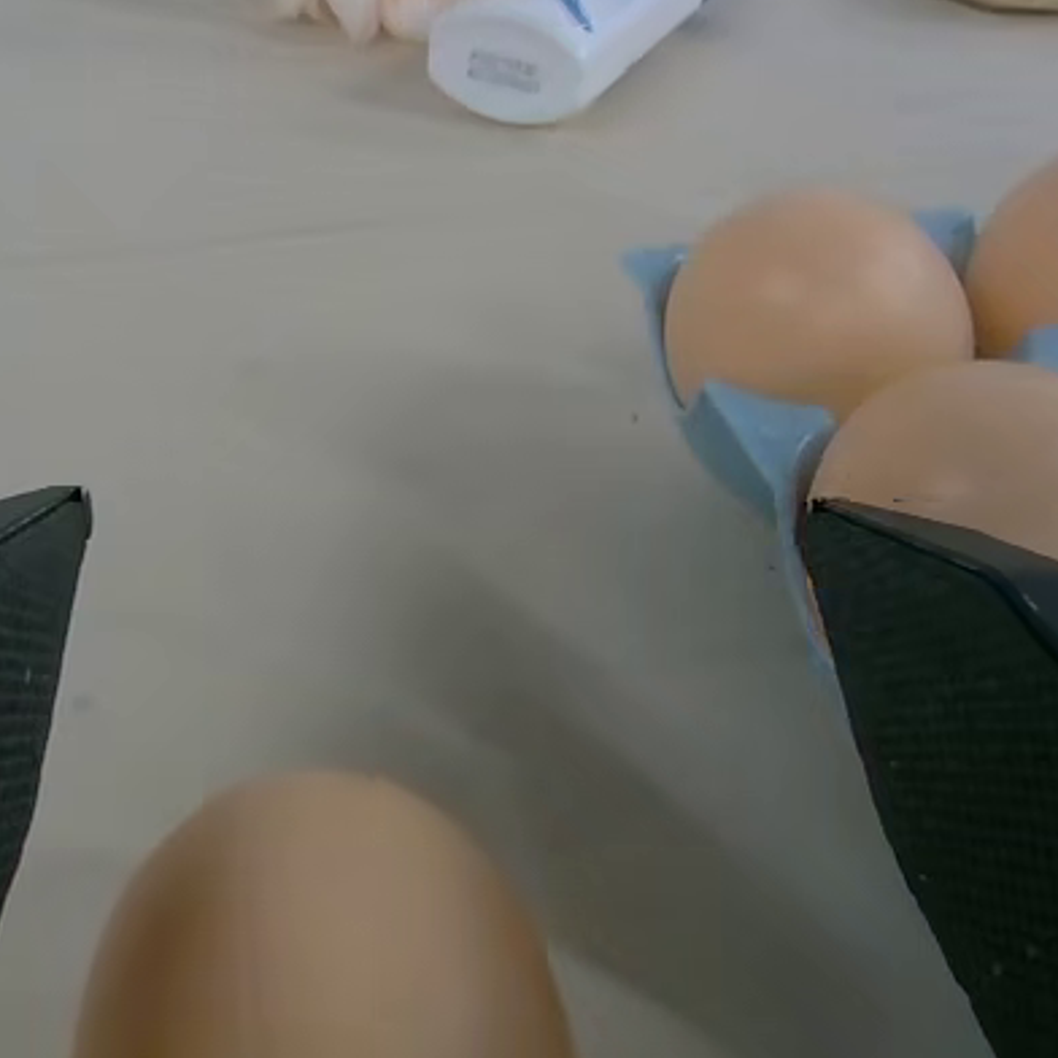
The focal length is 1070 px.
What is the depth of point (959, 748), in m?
0.076
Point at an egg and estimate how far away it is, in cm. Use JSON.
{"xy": [317, 945], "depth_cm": 8.1}
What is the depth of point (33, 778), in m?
0.089
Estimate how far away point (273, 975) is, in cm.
7.9
